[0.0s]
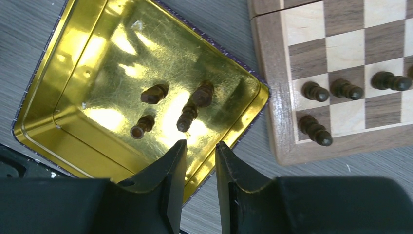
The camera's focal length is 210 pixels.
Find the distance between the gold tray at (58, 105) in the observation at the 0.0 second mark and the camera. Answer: Around 0.226 metres.
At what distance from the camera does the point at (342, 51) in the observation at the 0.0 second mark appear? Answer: Around 0.176 metres.
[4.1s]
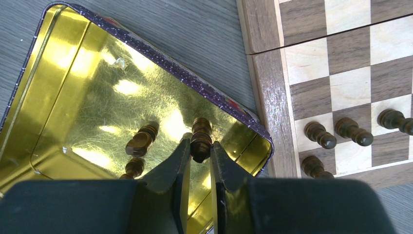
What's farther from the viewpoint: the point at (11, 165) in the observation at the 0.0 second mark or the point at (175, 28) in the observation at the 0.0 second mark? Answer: The point at (11, 165) in the observation at the 0.0 second mark.
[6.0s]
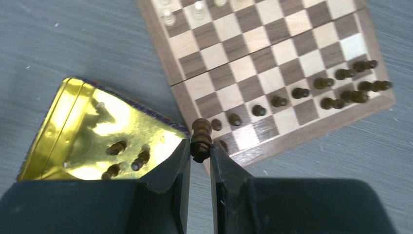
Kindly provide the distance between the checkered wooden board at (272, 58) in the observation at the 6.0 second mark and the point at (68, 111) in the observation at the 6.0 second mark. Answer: Around 0.293 metres.
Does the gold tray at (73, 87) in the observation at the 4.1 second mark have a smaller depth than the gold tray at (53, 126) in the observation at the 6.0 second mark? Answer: Yes.
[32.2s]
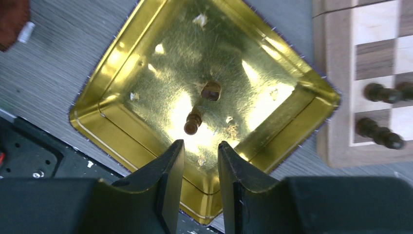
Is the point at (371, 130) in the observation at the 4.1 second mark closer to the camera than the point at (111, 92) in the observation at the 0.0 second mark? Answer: Yes.
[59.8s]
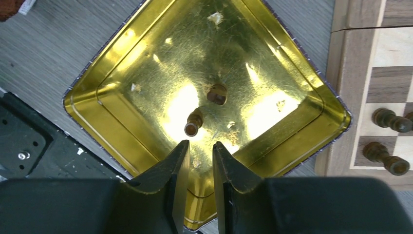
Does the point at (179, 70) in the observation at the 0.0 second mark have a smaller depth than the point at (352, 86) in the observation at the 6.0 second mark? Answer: Yes.
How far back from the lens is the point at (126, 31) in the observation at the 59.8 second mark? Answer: Around 0.162 metres.
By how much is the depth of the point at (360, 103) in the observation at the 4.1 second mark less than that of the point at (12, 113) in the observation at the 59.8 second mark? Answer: 0.066 metres.
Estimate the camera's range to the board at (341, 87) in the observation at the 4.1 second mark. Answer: Around 0.162 metres.
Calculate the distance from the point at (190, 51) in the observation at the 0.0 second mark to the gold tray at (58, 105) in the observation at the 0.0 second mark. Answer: Around 0.155 metres.
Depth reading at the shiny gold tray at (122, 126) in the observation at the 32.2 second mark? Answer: Around 0.233 metres.
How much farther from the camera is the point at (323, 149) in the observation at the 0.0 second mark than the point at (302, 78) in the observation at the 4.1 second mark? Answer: 0.044 metres.
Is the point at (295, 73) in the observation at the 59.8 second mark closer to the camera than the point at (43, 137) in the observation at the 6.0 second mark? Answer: Yes.
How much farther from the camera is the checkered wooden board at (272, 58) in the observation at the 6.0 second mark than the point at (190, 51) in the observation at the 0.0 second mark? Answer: 0.081 metres.
